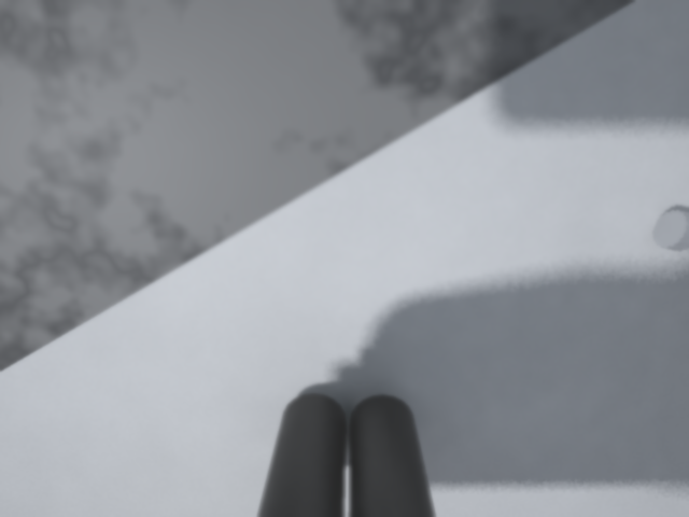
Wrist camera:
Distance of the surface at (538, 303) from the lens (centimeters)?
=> 8.6 centimetres
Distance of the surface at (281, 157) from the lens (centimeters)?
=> 7.6 centimetres
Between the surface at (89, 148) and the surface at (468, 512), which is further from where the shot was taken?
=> the surface at (468, 512)
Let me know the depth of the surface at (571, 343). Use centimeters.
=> 8.9 centimetres
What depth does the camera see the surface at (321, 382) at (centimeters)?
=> 9.1 centimetres
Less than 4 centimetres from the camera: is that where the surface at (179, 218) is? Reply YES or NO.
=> NO
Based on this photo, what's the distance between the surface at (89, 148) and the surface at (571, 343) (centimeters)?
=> 10.1 centimetres
